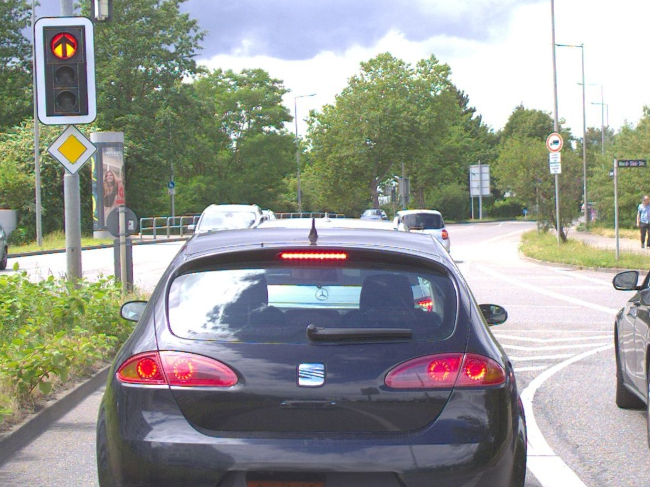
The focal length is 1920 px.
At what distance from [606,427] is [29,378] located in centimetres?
412

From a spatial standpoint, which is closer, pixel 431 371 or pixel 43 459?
pixel 431 371

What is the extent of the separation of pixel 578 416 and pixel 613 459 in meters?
2.58

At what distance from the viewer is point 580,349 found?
71.1 ft

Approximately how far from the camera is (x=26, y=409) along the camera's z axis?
12711 millimetres

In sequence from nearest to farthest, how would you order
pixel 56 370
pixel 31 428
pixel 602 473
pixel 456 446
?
pixel 456 446 < pixel 602 473 < pixel 31 428 < pixel 56 370

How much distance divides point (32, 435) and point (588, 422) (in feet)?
14.3

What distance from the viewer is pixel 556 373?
18493 mm

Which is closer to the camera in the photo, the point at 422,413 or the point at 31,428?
the point at 422,413

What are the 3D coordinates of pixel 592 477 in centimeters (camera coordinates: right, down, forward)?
(156, 136, 1122)

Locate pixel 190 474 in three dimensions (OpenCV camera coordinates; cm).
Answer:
(-51, 86, 719)

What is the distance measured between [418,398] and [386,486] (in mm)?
350

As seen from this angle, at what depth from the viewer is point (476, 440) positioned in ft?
23.9

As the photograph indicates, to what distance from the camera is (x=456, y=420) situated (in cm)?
719

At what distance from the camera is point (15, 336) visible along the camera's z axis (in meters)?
16.4

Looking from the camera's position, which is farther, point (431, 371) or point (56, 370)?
point (56, 370)

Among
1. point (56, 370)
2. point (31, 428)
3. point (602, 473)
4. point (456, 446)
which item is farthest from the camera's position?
point (56, 370)

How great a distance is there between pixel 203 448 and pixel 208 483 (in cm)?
15

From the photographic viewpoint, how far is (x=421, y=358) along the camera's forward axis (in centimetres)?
732

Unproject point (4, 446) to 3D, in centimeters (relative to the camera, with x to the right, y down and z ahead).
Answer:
(-192, 121, 1152)

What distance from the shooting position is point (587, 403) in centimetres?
1562

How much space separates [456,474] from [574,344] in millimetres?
15533

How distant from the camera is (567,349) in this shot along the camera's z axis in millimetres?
21720
